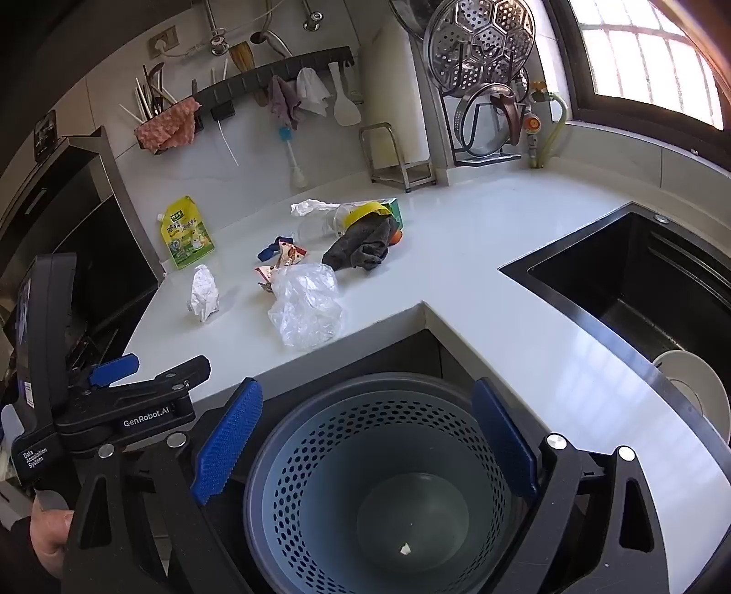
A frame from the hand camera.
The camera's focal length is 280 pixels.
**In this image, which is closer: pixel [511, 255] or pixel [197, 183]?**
pixel [511, 255]

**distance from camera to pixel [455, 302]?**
26.3 centimeters

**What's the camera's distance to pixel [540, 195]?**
43.3 centimeters

